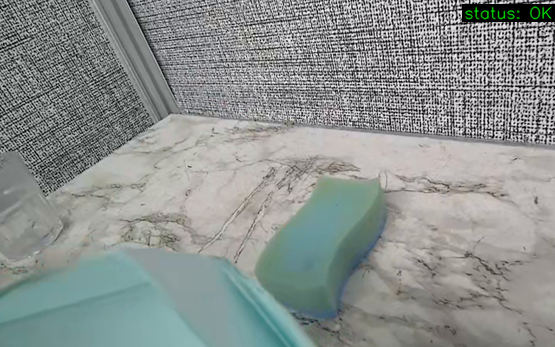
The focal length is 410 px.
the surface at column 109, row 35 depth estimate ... 73.5 cm
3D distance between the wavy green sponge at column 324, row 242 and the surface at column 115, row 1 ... 58.3 cm
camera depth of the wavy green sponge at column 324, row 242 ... 28.0 cm
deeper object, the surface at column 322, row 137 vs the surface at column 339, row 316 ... the surface at column 322, row 137
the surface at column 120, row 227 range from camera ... 47.5 cm
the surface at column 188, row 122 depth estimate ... 67.7 cm
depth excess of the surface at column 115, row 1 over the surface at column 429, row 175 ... 35.4 cm
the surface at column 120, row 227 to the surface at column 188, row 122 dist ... 24.3 cm
